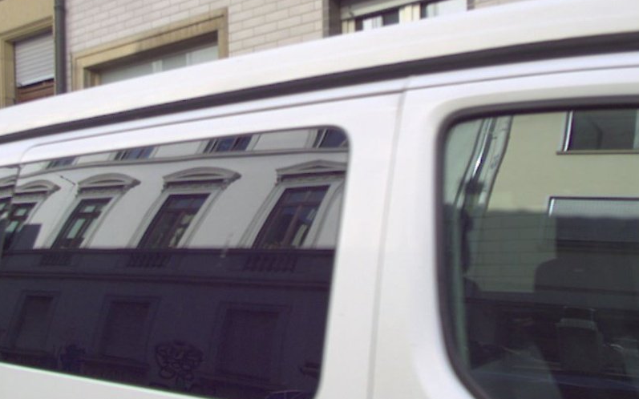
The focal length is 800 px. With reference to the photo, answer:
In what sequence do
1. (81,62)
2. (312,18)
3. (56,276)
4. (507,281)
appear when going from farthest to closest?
(56,276)
(81,62)
(312,18)
(507,281)

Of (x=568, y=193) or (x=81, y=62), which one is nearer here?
(x=568, y=193)

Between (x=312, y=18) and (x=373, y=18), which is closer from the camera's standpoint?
(x=312, y=18)

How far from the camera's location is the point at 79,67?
6.13ft

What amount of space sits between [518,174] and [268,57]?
0.69 metres

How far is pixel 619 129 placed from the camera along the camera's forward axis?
4.37 feet

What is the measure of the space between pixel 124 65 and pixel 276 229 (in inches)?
20.2

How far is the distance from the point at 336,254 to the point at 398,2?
1.50 ft

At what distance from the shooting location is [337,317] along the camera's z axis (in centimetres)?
279

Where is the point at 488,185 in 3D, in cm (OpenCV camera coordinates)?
(28, -2, 139)

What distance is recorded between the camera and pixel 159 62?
1.69m

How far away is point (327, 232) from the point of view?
4.34ft

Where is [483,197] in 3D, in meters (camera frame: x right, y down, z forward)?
(0.28, 0.00, 1.40)

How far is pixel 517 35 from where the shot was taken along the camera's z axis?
1374 millimetres

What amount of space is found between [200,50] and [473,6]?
53 centimetres

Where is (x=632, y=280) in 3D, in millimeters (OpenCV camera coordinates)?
(470, 123, 1262)

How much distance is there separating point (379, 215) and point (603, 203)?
375mm

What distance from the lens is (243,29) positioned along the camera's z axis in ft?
5.21

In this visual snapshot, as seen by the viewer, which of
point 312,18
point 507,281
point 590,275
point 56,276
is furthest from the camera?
point 56,276

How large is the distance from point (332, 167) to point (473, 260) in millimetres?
266

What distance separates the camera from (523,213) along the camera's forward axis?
1.37 meters

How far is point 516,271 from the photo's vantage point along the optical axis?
133 centimetres
